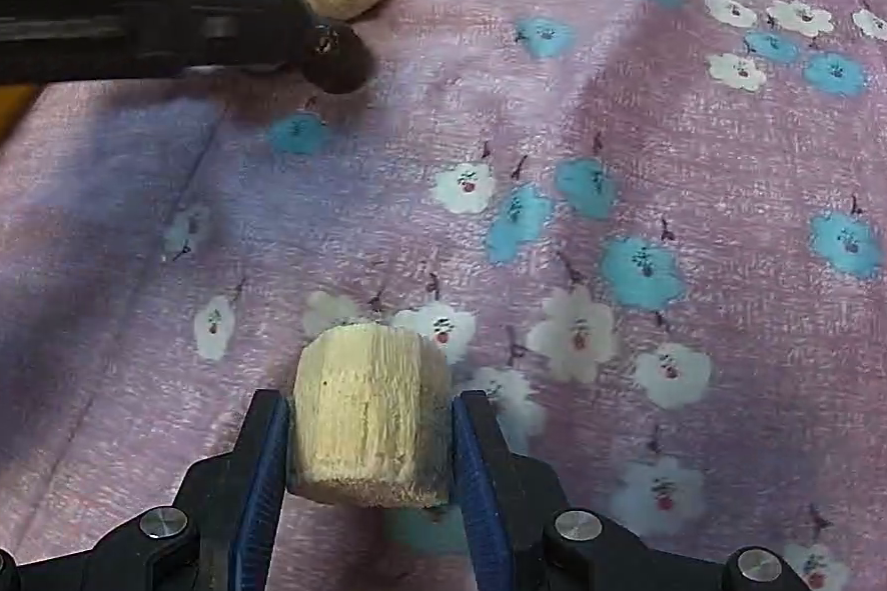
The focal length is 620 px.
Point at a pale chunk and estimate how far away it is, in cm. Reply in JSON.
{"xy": [372, 432], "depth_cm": 10.1}
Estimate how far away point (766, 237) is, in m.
0.139
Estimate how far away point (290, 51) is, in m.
0.158
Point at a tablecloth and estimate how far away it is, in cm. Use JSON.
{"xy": [717, 140], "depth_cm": 15.9}
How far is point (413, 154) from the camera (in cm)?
18.0
